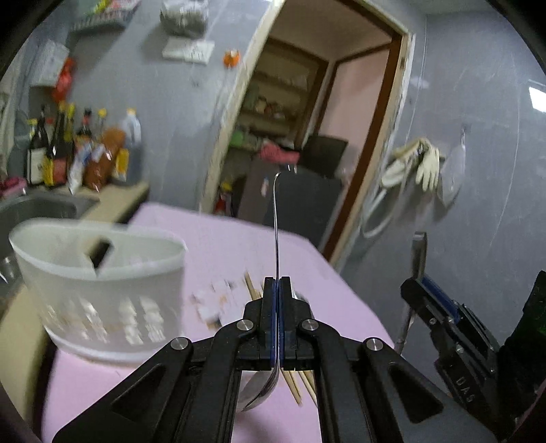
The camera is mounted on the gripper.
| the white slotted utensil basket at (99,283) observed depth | 0.10 meters |
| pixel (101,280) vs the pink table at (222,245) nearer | pixel (101,280) |
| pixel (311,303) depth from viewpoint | 0.35 meters |
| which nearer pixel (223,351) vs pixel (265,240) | pixel (223,351) |
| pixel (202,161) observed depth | 0.68 meters |
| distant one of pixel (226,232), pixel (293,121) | pixel (293,121) |
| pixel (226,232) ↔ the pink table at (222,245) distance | 0.06 meters |
